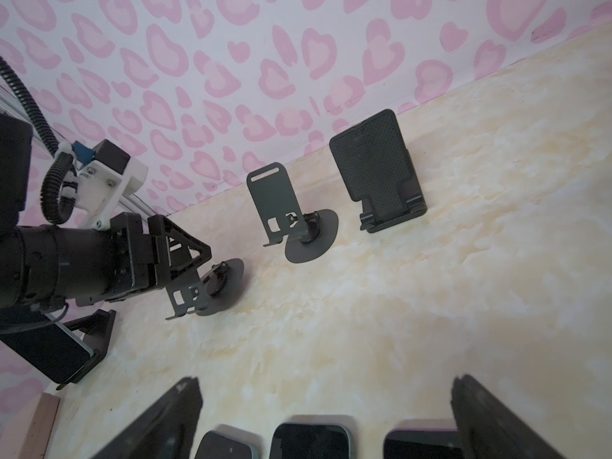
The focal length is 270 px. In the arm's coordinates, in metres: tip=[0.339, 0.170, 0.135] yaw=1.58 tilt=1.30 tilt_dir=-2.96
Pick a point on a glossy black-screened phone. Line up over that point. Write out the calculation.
Glossy black-screened phone: pixel (419, 452)
Going straight down, the gripper lands at: (416, 449)
Gap right in the picture ≈ 0.001 m
Gap up in the picture ≈ -0.002 m
Picture right, in the arm's axes = (cos(yaw), sin(yaw)) = (cos(1.58), sin(1.58)) = (-0.009, 1.000)
Picture up, in the arm's axes = (-sin(yaw), cos(yaw)) = (-1.000, -0.009)
Move = gap right × picture right + gap up × picture up = 0.001 × (-0.009, 1.000) + (-0.002) × (-1.000, -0.009) = (0.002, 0.001) m
Goal = tip + move = (0.339, 0.170) + (0.002, 0.001) = (0.341, 0.171) m
Length of the move = √(0.002² + 0.001²) = 0.002 m
Lined up to begin with (within 0.02 m)? 0.002 < 0.02, so yes
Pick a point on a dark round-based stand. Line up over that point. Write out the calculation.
Dark round-based stand: pixel (306, 249)
Going straight down, the gripper lands at: (416, 449)
Gap right in the picture ≈ -0.094 m
Gap up in the picture ≈ 0.207 m
Picture right, in the arm's axes = (cos(yaw), sin(yaw)) = (cos(1.58), sin(1.58)) = (-0.009, 1.000)
Picture up, in the arm's axes = (-sin(yaw), cos(yaw)) = (-1.000, -0.009)
Move = gap right × picture right + gap up × picture up = -0.094 × (-0.009, 1.000) + 0.207 × (-1.000, -0.009) = (-0.206, -0.096) m
Goal = tip + move = (0.339, 0.170) + (-0.206, -0.096) = (0.133, 0.074) m
Length of the move = √((-0.206)² + (-0.096)²) = 0.227 m
Lined up to begin with (within 0.02 m)? 0.227 ≥ 0.02, so no
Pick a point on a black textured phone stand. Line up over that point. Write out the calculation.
Black textured phone stand: pixel (369, 151)
Going straight down, the gripper lands at: (416, 449)
Gap right in the picture ≈ 0.028 m (measured parallel to the ground, though from here the point appears left of the landing spot)
Gap up in the picture ≈ 0.214 m
Picture right, in the arm's axes = (cos(yaw), sin(yaw)) = (cos(1.58), sin(1.58)) = (-0.009, 1.000)
Picture up, in the arm's axes = (-sin(yaw), cos(yaw)) = (-1.000, -0.009)
Move = gap right × picture right + gap up × picture up = 0.028 × (-0.009, 1.000) + 0.214 × (-1.000, -0.009) = (-0.214, 0.026) m
Goal = tip + move = (0.339, 0.170) + (-0.214, 0.026) = (0.125, 0.196) m
Length of the move = √((-0.214)² + 0.026²) = 0.216 m
Lined up to begin with (within 0.02 m)? 0.216 ≥ 0.02, so no
